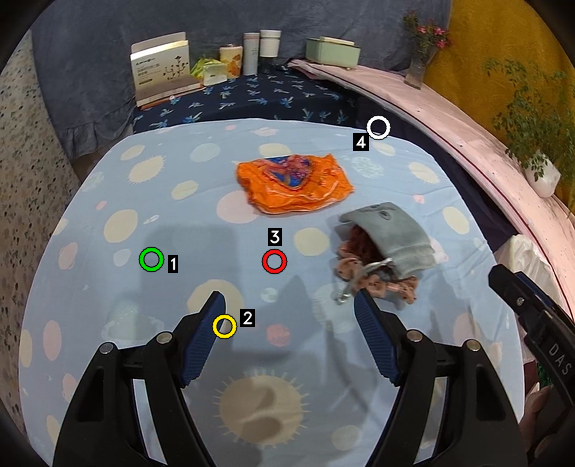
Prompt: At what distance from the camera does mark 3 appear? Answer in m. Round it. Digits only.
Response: 0.20

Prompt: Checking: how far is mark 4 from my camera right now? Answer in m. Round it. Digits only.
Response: 0.68

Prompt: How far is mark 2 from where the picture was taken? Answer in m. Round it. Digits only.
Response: 0.16

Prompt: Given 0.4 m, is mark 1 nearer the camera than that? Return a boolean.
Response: True

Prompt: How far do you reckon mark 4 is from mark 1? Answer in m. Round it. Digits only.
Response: 0.79

